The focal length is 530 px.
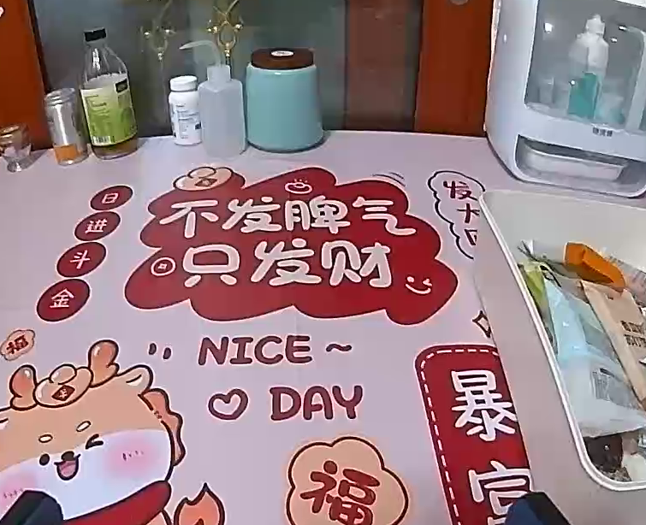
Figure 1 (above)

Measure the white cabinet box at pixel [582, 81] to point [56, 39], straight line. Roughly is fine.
approx 0.78 m
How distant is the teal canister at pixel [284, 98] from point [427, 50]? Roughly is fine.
Approximately 0.26 m.
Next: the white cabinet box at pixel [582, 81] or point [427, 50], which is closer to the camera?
The white cabinet box at pixel [582, 81].
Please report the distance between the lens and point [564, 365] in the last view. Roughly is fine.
Estimated at 0.34 m.
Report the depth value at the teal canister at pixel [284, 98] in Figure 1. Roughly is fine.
About 0.70 m from the camera.
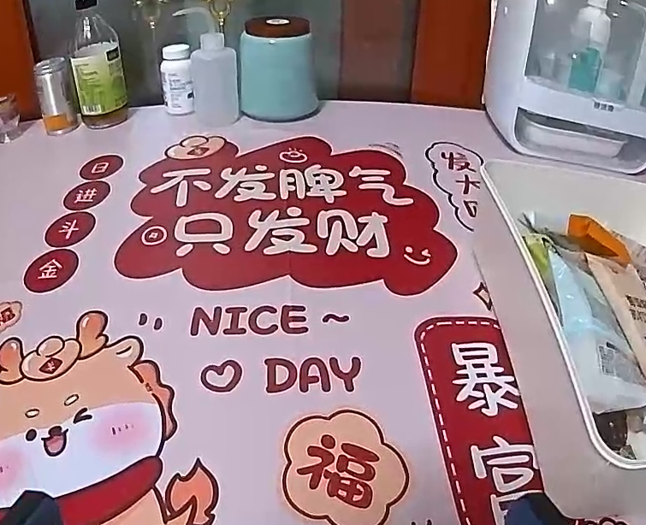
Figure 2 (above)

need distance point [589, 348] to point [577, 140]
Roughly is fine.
I'd say 0.45 m.
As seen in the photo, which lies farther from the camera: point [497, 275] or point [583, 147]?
Point [583, 147] is deeper.
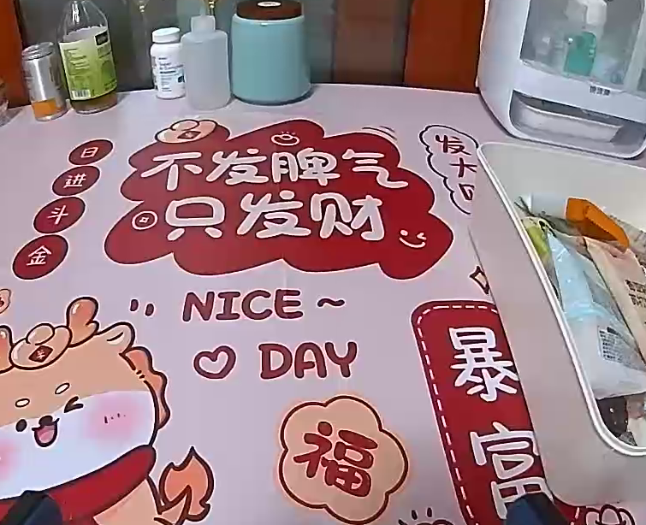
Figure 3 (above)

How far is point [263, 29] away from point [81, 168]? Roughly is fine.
~0.29 m
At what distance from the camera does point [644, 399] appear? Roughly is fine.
It's about 0.33 m away.
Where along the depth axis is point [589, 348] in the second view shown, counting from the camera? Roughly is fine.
I'd estimate 0.32 m.
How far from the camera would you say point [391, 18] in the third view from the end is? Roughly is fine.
0.76 m, roughly.
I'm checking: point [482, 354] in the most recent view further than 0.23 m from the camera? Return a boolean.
True
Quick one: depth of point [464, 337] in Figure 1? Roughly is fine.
0.45 m or so.
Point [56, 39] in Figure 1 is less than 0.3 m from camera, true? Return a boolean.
False
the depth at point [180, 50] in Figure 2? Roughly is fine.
Depth: 0.69 m.
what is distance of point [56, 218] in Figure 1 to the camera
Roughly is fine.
Maybe 0.60 m.
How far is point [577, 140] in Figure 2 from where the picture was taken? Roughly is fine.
Maybe 0.67 m.
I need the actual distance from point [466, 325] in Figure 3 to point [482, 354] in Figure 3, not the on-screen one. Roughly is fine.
The distance is about 0.03 m.
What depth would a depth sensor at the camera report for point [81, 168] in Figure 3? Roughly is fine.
Somewhere near 0.57 m.
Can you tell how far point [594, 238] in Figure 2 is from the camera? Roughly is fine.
Estimated at 0.40 m.
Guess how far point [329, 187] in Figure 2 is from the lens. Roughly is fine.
I'd say 0.59 m.
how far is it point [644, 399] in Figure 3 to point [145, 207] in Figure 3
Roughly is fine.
Straight line: 0.48 m.
